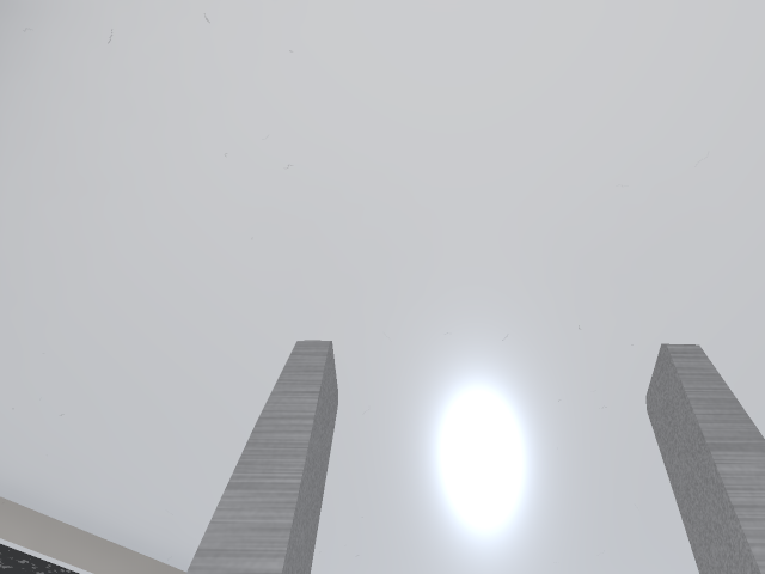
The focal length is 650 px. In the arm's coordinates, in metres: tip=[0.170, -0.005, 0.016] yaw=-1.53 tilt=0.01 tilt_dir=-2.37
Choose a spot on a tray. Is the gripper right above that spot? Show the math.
Tray: at (432, 267)
Going straight down, the gripper lands at: (482, 251)
Error right in the picture: about -0.011 m
Error up in the picture: about -0.004 m
Picture right, in the arm's axes = (cos(yaw), sin(yaw)) = (cos(-1.53), sin(-1.53)) = (0.041, -0.999)
Picture up, in the arm's axes = (-sin(yaw), cos(yaw)) = (0.999, 0.041)
Move = error right * picture right + error up * picture up = -0.011 * (0.041, -0.999) + (-0.004) * (0.999, 0.041) = (-0.004, 0.011) m
Target = tip + move = (0.170, -0.005) + (-0.004, 0.011) = (0.166, 0.006) m
Distance to move = sqrt((-0.004)^2 + 0.011^2) = 0.012 m
Lined up (within 0.02 m)? 0.012 < 0.02, so yes
